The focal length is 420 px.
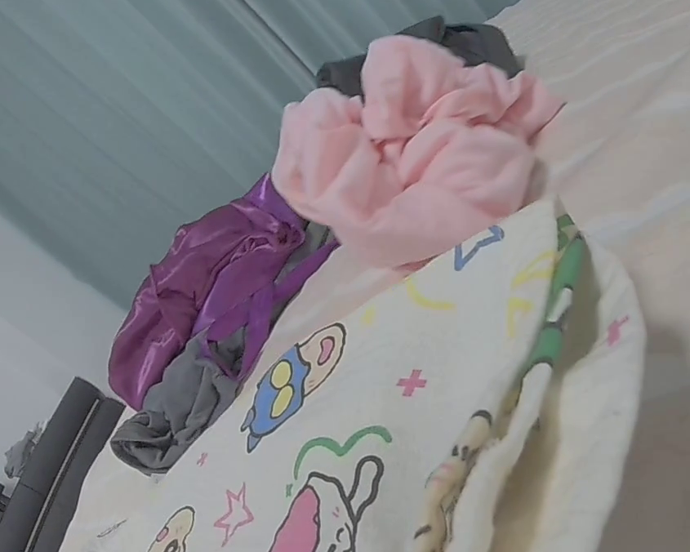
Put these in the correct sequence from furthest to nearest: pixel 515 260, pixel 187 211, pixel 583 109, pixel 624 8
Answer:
pixel 187 211 > pixel 624 8 > pixel 583 109 > pixel 515 260

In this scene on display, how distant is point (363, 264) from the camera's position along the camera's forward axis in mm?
324

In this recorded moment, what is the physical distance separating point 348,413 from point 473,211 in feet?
0.372

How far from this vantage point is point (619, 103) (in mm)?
217

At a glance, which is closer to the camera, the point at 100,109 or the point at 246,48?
the point at 246,48

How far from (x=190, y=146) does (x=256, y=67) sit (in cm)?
42.0

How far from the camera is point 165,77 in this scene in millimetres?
1519

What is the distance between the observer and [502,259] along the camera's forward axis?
0.330ft

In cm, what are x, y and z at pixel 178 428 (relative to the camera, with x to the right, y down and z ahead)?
(-14.5, 12.1, 34.1)

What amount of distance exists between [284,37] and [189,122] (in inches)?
19.08

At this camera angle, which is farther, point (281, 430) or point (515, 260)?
point (281, 430)

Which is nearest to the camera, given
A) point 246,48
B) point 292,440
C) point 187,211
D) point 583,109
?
point 292,440

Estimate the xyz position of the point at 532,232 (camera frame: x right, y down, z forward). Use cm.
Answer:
(4.5, -1.2, 9.7)

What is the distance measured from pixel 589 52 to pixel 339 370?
1.190ft

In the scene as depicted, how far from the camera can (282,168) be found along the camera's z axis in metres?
0.298

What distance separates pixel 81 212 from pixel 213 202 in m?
0.750

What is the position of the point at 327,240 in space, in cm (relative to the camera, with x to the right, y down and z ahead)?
(-1.7, -3.4, 41.4)

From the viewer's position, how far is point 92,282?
7.416 ft

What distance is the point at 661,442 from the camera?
8.1 centimetres

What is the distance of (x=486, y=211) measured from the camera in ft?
0.611

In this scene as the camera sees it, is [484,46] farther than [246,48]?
No

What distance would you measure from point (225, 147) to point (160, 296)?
1.400 meters

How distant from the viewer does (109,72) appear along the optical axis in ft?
5.047
